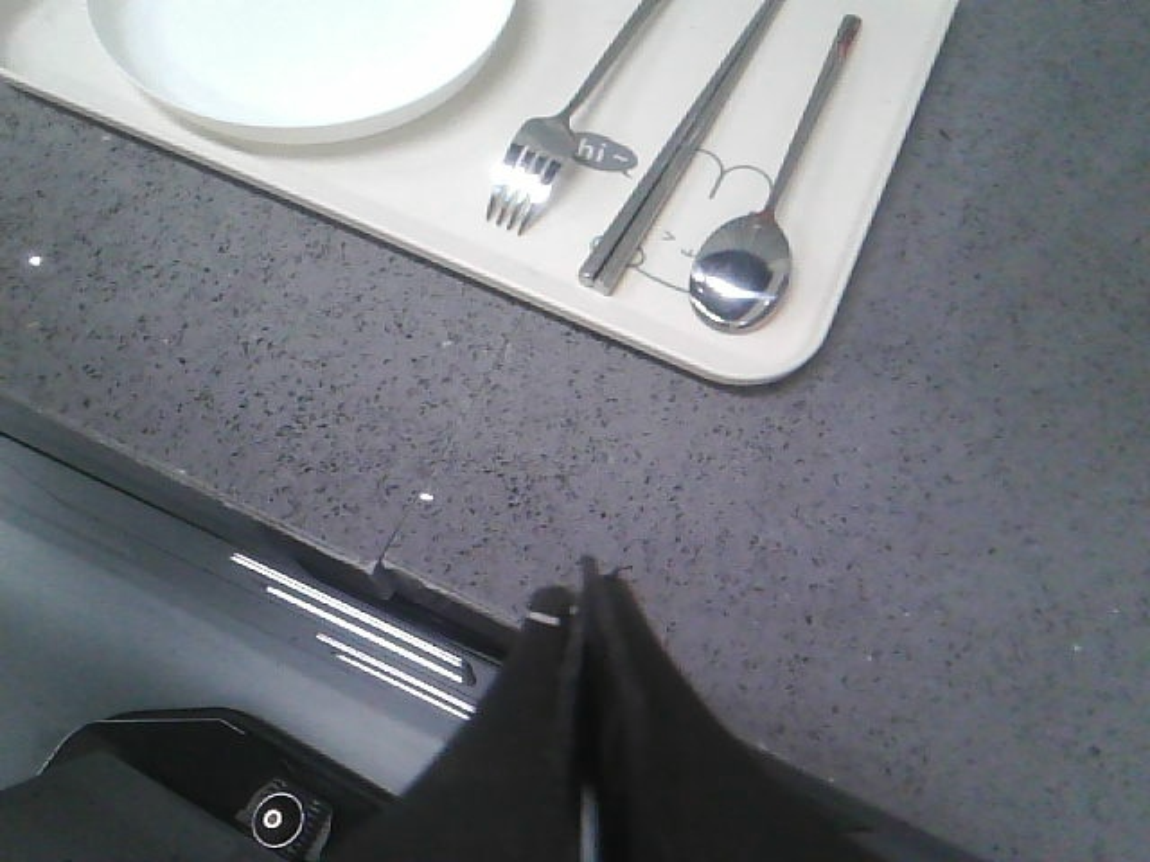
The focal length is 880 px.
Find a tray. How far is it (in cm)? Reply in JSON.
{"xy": [408, 184], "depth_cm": 36.1}
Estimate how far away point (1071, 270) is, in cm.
35.6
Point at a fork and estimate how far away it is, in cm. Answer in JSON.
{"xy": [545, 142], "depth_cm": 35.6}
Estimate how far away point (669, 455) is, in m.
0.32
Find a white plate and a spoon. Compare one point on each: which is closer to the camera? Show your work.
White plate: at (261, 70), depth ~ 38.1 cm
Spoon: at (741, 273), depth ~ 33.5 cm
Comparison: 33.5 < 38.1
Closer: spoon
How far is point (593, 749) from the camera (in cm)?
9.5
